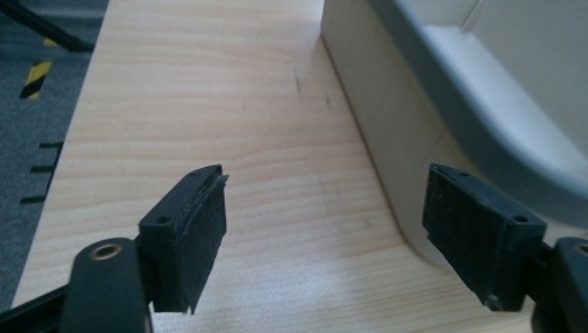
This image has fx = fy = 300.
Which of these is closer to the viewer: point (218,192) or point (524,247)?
Point (524,247).
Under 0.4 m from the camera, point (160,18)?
Yes.
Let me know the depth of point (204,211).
0.081 m.
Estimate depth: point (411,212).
0.160 m.
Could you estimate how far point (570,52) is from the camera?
0.237 m.
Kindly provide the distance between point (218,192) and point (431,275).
0.129 m.
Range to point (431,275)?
0.161 m.
